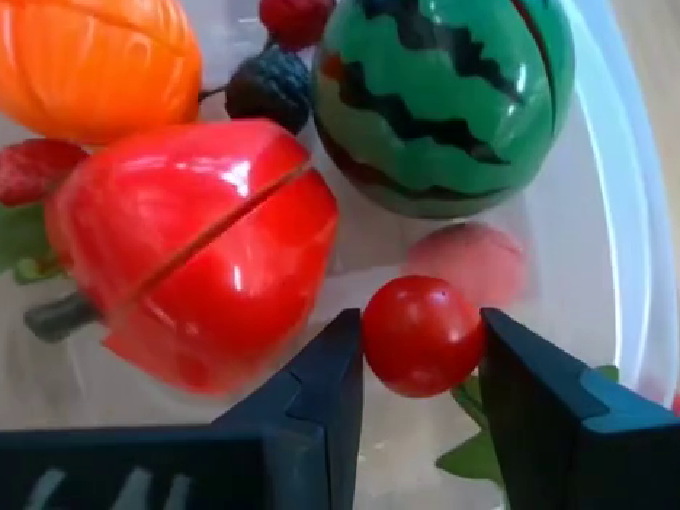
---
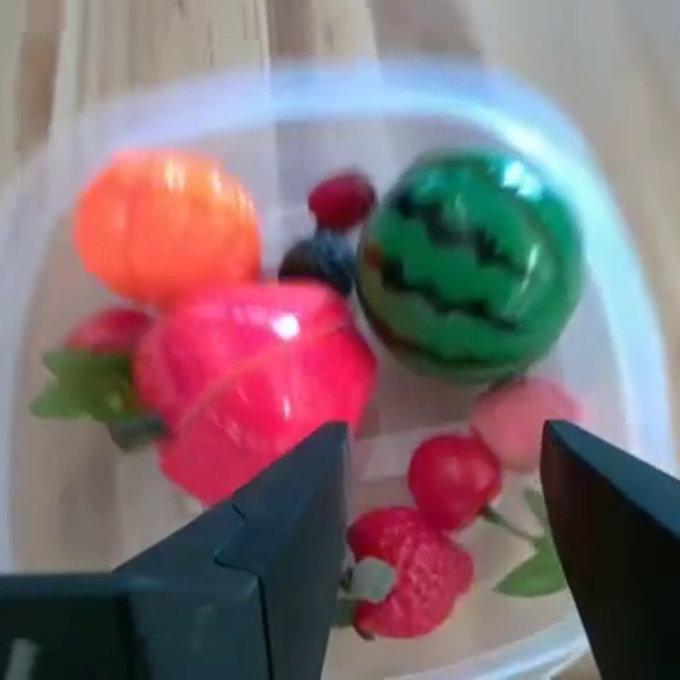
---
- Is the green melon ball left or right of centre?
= right
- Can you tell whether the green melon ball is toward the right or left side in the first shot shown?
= right
